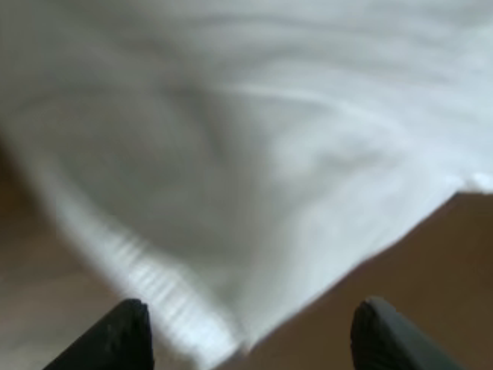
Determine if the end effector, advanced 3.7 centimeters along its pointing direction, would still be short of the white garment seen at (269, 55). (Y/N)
Y
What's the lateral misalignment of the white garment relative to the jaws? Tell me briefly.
0.6 centimeters to the right, roughly.
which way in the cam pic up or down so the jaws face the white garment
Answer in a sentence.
I'd say up.
